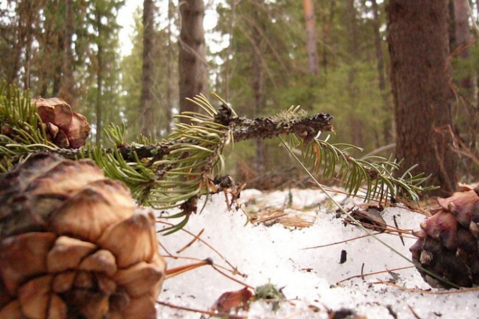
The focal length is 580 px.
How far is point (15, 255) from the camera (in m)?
0.27
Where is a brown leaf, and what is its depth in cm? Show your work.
Location: (233, 300)
Endpoints: (211, 307), (252, 294)
Apparent span = sqrt((252 - 211)^2 + (307 - 294)^2) = 43 px
True span: about 2.4 cm
Depth = focal length * true span / apparent span = 580 * 2.4 / 43 = 32.4 cm
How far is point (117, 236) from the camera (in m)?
0.27
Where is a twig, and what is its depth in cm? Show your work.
Location: (238, 133)
Endpoints: (53, 152), (331, 118)
Apparent span = sqrt((331 - 53)^2 + (152 - 118)^2) = 280 px
True span: about 19.7 cm
Depth = focal length * true span / apparent span = 580 * 19.7 / 280 = 40.8 cm
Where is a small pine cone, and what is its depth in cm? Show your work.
Location: (62, 122)
Endpoints: (35, 97), (84, 144)
Apparent span = sqrt((84 - 35)^2 + (144 - 97)^2) = 68 px
True span: about 4.8 cm
Depth = focal length * true span / apparent span = 580 * 4.8 / 68 = 40.9 cm
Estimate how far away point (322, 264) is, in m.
0.43
